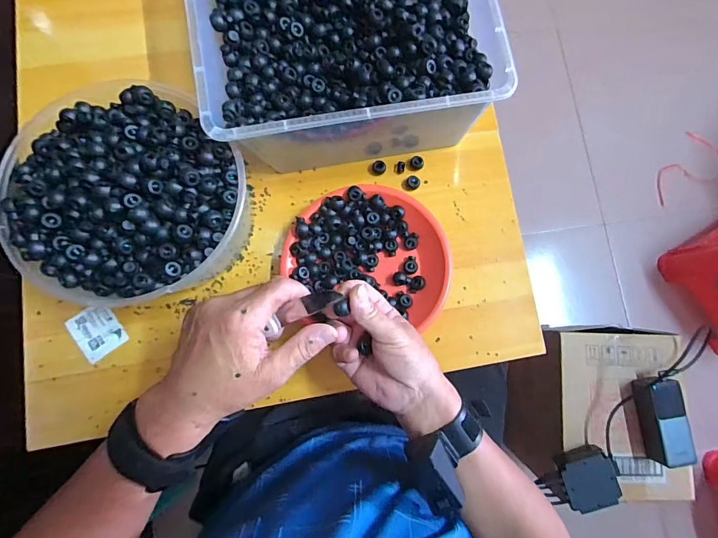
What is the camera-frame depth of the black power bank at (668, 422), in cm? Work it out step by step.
Edges: (654, 377), (674, 468)
True size across the view ≈ 15.5 cm
Size in pixels = √((674 − 654)² + (468 − 377)²) = 93 px
Focal length ≈ 390 px
Depth = focal length × true size / size in pixels = 390 × 15.5 / 93 = 65.0 cm
